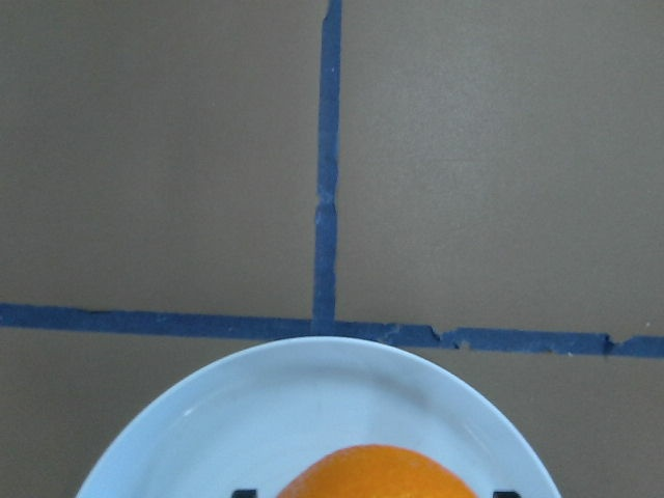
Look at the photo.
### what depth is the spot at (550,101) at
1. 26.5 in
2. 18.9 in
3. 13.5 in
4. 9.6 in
4

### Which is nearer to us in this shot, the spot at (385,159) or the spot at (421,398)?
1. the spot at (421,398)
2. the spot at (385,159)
1

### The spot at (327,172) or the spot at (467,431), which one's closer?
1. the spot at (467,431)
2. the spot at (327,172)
1

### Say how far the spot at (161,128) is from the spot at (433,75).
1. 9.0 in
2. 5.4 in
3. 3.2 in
2

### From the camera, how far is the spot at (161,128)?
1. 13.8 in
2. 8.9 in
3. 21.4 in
2

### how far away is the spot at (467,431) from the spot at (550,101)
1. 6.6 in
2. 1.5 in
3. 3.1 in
1

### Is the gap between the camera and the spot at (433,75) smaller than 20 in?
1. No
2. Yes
2

